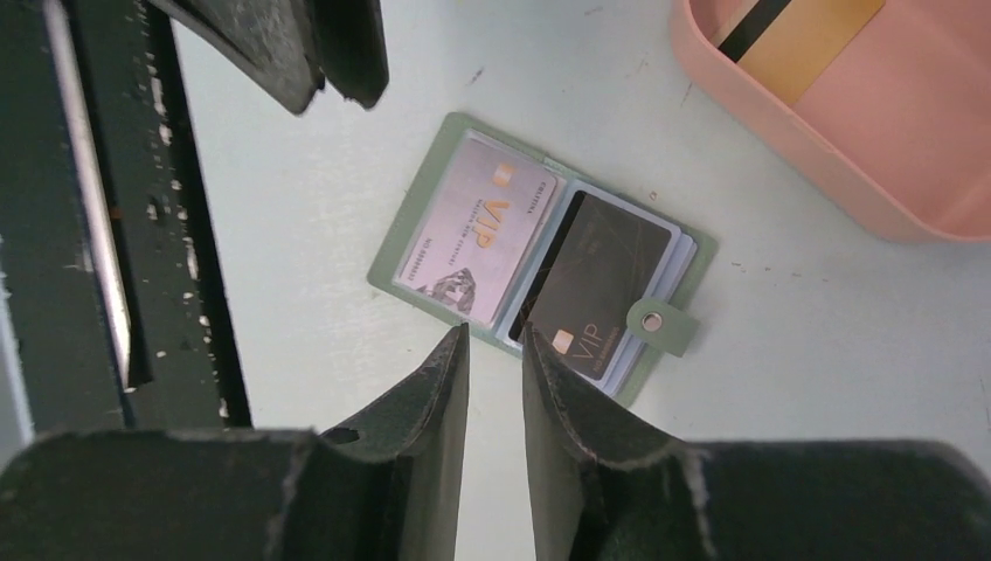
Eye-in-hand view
Q: From the viewpoint of someone looking out from the camera, is the card holder seen at (658, 324) on their right or left?
(a) left
(b) right
A: b
Q: With the gripper at the image centre, which of its sides is more likely to bump the card holder seen at (658, 324), left or right?
(a) left
(b) right
A: b
Q: To tap the black VIP credit card seen at (610, 244) on the edge nearest to the gripper, which edge should the gripper aim for, left or right as seen by the camera?
(a) left
(b) right
A: a
